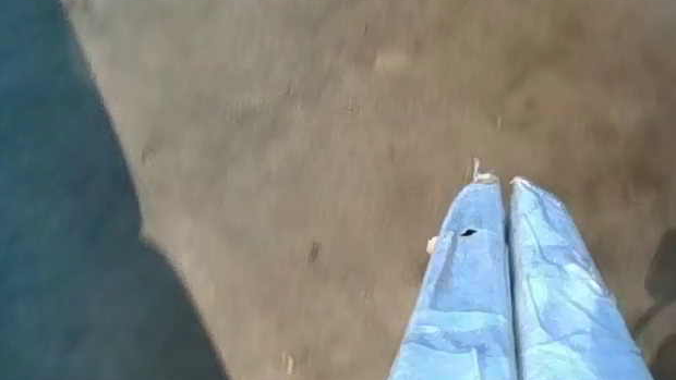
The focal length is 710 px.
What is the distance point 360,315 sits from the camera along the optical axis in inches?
23.57

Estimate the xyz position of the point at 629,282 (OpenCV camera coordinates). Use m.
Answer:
(0.244, 0.077, 0.561)

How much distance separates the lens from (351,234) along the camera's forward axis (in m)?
0.605

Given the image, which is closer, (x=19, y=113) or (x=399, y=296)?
(x=399, y=296)

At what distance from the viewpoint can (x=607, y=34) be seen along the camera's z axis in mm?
581

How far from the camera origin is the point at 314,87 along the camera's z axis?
621 mm

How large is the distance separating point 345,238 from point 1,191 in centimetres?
30.6

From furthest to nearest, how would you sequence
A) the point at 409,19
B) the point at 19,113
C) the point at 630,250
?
the point at 19,113, the point at 409,19, the point at 630,250

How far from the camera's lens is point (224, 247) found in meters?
0.624

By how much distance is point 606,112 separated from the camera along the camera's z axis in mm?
576

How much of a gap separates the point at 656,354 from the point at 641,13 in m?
0.288

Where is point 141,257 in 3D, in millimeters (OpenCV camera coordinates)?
(-166, 60, 636)

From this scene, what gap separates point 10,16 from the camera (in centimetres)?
67.5

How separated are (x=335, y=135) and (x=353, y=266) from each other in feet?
0.369

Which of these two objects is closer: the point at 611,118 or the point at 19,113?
the point at 611,118

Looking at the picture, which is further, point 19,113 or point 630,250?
point 19,113

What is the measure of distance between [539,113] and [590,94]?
46mm

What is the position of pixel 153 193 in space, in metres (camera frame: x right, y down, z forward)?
(-0.156, 0.004, 0.639)

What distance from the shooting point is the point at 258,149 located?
0.625 meters

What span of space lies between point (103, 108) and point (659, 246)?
1.612 ft

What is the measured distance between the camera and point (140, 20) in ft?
2.143

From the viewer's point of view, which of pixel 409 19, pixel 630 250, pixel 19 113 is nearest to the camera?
pixel 630 250

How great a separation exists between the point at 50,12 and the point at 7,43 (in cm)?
4.7
